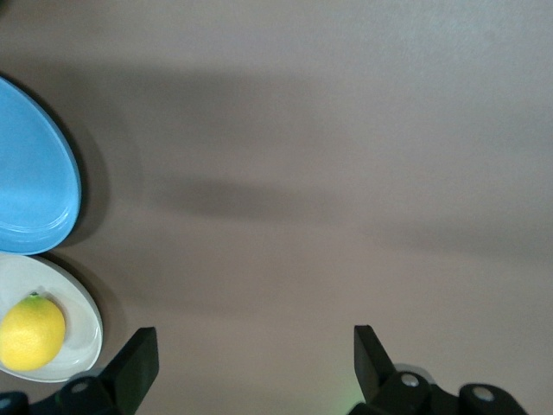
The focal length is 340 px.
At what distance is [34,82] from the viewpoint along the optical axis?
30.7 centimetres

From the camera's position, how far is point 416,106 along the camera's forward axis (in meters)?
0.275

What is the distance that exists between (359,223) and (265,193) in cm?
9.6

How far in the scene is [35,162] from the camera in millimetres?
330

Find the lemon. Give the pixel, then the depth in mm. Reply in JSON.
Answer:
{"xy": [30, 333], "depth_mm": 374}

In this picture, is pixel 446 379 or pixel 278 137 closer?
pixel 278 137

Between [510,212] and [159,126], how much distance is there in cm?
33.3

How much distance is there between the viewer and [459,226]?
315 mm

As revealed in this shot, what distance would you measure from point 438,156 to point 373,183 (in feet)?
0.195

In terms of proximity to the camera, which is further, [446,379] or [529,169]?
[446,379]

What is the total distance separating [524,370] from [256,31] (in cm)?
45.7

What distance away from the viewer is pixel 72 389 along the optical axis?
0.101 m

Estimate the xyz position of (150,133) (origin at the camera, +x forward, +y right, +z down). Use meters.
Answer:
(0.315, -0.121, -0.071)

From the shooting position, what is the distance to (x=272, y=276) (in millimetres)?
366

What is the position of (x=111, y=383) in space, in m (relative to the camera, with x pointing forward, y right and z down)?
(0.112, -0.056, 0.059)

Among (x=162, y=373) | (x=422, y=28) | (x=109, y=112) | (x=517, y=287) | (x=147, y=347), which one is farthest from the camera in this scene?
(x=162, y=373)

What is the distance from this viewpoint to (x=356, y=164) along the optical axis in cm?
30.3

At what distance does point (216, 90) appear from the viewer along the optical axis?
290 mm
